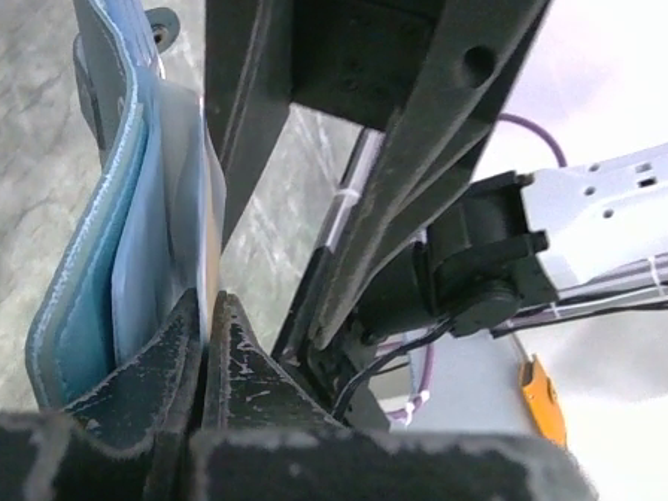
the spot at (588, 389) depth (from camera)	1.128 m
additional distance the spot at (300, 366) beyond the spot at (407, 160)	0.259 m
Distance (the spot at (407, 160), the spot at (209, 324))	0.068 m
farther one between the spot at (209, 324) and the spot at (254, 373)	The spot at (209, 324)
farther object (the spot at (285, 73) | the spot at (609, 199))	The spot at (609, 199)
